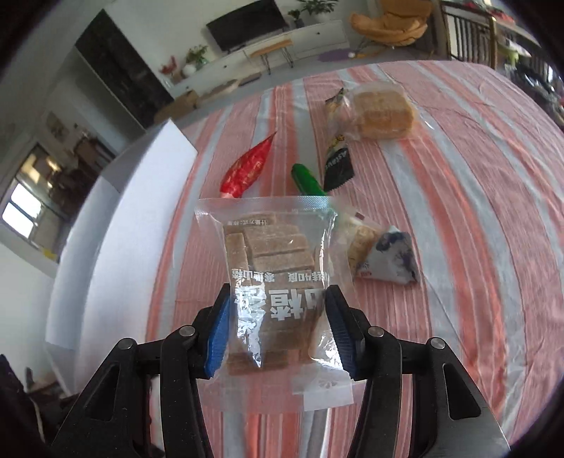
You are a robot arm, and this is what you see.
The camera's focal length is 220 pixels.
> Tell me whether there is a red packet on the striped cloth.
Yes, a shiny red packet is lying on the striped cloth.
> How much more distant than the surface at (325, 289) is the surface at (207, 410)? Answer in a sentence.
The front-to-back separation from the surface at (325, 289) back to the surface at (207, 410) is 1.8 in.
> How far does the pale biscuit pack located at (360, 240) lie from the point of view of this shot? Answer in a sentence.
The picture puts the pale biscuit pack located at (360, 240) at a depth of 5.9 in.
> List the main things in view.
Clear bag of brown food, red packet, green tube, black packet, other small packets, another bagged item, white box, striped cloth, gripper fingers, chair, TV
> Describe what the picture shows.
A gripper with two black fingers is at a clear bag of brown, bread-like food above a striped cloth, with several colourful packets, another bagged item and a white box nearby and a living area in the background.
